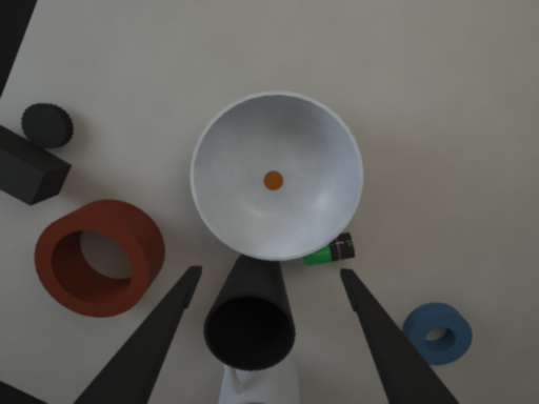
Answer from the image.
how far from the mug at x=261, y=385 are the gripper tips right now
In centimeters, please. 22.4
how far from the cap at x=46, y=125 are the gripper tips right now
In centimeters, please. 27.6
how far from the roll of tape at x=80, y=277 are the gripper tips right now
In centimeters, please. 26.9
how far from the coin at x=273, y=180 are the gripper tips right now
In centimeters, please. 17.1
how far from the cup at x=250, y=319 are the gripper tips right now
In centimeters, please. 17.7
